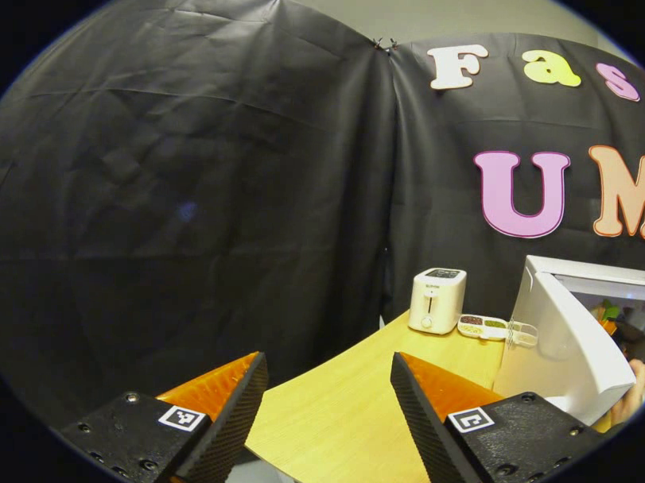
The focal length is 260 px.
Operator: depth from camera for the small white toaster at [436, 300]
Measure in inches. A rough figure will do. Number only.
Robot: 20
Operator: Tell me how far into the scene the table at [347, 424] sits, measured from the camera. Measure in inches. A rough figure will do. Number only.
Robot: 9
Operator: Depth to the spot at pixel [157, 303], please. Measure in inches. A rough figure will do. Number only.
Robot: 14
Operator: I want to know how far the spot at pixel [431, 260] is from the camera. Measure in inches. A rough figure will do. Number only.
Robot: 30
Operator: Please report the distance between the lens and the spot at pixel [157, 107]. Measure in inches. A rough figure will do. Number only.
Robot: 13
